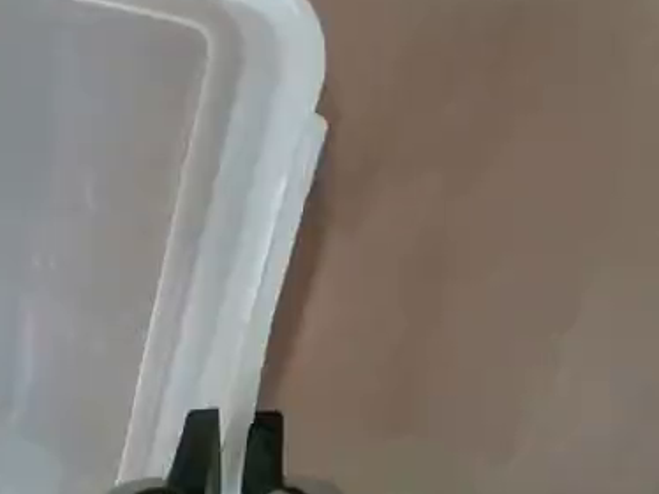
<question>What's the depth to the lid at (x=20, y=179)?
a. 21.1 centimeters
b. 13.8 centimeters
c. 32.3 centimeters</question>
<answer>a</answer>
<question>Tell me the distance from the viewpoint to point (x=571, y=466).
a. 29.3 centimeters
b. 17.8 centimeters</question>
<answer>a</answer>
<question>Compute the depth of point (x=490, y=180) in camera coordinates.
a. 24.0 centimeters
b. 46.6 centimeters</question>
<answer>a</answer>
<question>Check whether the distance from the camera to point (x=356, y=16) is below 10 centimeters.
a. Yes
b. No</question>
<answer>b</answer>
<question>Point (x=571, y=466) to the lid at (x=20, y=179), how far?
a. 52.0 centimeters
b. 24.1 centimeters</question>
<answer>b</answer>
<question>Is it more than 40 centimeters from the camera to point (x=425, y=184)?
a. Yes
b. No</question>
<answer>b</answer>
